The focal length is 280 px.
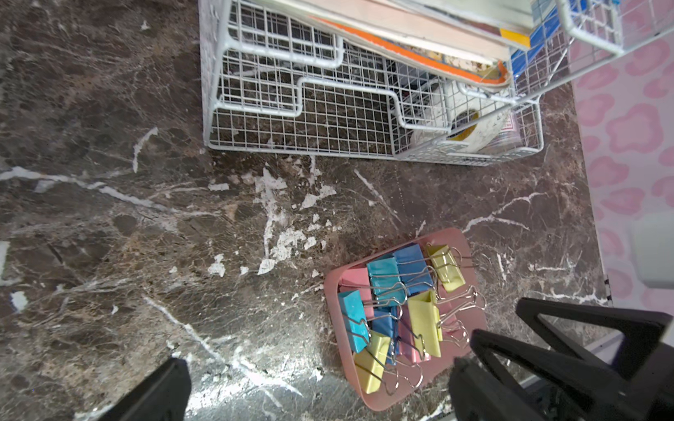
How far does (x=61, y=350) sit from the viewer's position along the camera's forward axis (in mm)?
186

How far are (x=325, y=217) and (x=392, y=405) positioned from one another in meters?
0.210

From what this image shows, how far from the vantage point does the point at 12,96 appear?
7.59 inches

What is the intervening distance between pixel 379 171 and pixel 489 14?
7.40 inches

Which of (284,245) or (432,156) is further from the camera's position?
(432,156)

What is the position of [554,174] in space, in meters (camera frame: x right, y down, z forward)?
(0.386, -0.060, 0.522)

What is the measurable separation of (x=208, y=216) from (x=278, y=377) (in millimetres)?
155

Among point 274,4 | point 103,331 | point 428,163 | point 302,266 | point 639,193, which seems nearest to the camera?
point 274,4

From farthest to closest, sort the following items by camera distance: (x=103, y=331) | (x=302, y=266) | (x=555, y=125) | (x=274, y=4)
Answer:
(x=555, y=125), (x=302, y=266), (x=103, y=331), (x=274, y=4)

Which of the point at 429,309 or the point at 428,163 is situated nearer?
the point at 429,309

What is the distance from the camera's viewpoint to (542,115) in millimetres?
526

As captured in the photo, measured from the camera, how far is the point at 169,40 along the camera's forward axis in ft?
0.820

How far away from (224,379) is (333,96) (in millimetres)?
291

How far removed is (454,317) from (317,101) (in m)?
0.303

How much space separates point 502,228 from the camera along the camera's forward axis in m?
0.433

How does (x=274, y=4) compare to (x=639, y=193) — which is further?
(x=639, y=193)

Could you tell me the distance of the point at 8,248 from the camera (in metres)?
0.180

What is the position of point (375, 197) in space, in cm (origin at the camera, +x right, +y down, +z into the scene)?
(4.4, -1.5, 33.2)

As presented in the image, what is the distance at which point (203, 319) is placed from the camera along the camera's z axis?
0.231 m

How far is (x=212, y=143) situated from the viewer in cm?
25.4

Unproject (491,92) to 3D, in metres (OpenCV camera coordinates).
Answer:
(0.106, -0.076, 0.201)

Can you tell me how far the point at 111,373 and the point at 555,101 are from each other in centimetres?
74.9

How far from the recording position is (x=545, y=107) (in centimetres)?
53.5
